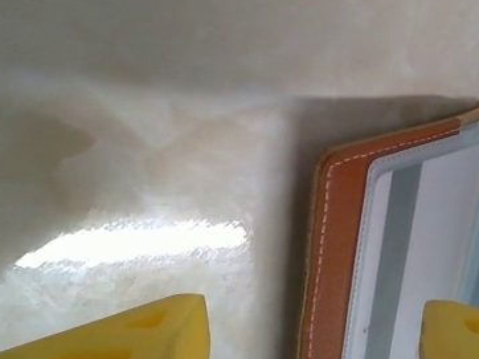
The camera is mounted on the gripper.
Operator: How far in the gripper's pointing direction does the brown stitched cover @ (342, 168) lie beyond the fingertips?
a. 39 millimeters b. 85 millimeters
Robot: a
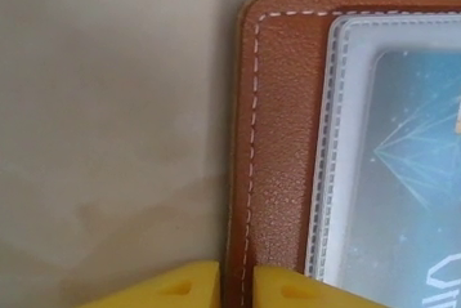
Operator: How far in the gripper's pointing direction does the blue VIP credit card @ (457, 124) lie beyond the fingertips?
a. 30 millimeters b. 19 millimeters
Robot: b
